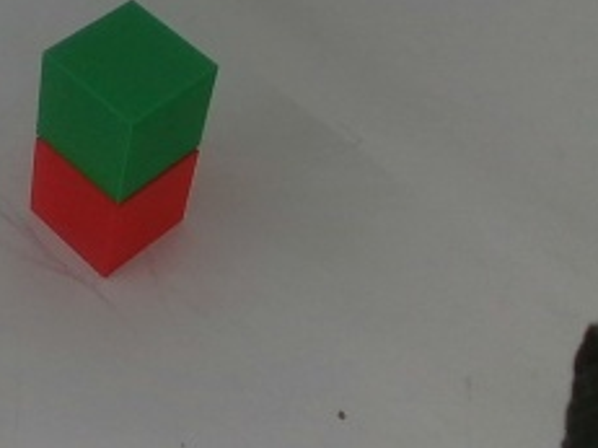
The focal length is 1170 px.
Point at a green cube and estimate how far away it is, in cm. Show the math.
Location: (125, 73)
Edges: (61, 42), (188, 153)
Size in the image = √((188 − 61)² + (153 − 42)²) = 169 px
Actual size ≈ 7.1 cm
Distance = focal length × actual size / size in the image = 1170 × 7.1 / 169 = 49.2 cm
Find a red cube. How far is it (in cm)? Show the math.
Location: (110, 229)
Edges: (32, 203), (182, 216)
Size in the image = √((182 − 32)² + (216 − 203)²) = 151 px
Actual size ≈ 6.7 cm
Distance = focal length × actual size / size in the image = 1170 × 6.7 / 151 = 51.9 cm
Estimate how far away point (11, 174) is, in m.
0.541
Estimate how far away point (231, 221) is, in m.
0.540
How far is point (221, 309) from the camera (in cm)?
50.6
